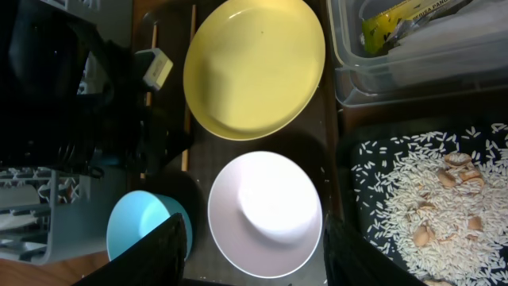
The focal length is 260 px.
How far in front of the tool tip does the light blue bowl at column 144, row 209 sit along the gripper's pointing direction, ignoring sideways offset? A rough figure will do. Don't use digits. Eight inches.
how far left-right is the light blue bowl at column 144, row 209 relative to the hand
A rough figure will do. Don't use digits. Left: six inches.
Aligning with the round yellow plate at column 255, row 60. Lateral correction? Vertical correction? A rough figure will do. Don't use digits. Right: zero inches, up: one inch.
